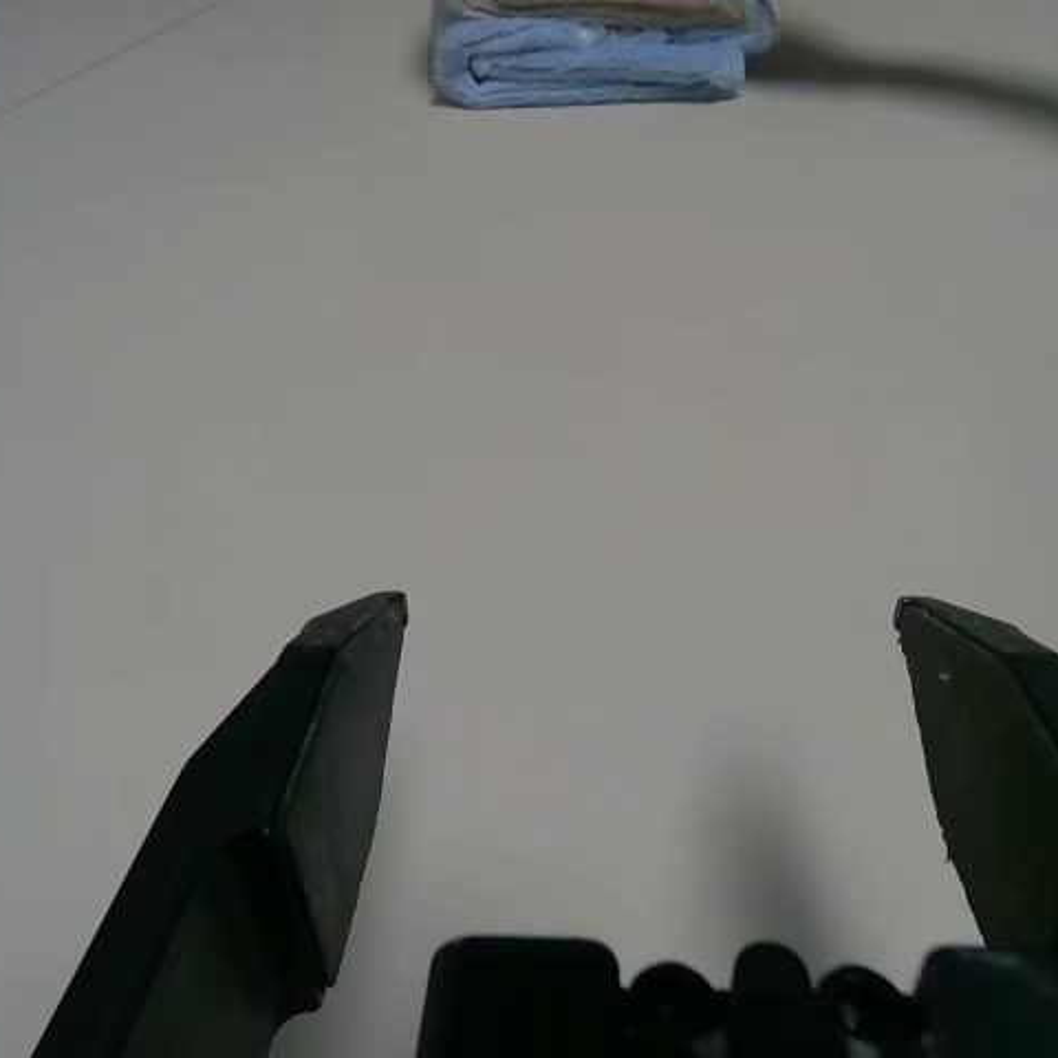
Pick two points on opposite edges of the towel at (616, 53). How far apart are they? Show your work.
Actual size ≈ 16.8 cm
Opposite edges: (432, 55), (750, 53)
Size in the image = √((750 - 432)² + (55 - 53)²) = 318 px
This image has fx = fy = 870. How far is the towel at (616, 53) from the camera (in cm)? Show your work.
Distance = focal length × actual size / size in the image = 870 × 16.8 / 318 = 46.0 cm
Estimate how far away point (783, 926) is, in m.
0.155
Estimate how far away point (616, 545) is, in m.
0.220
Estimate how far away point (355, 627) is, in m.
0.107
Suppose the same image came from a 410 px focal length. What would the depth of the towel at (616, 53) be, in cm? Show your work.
Distance = focal length × actual size / size in the image = 410 × 16.8 / 318 = 21.7 cm
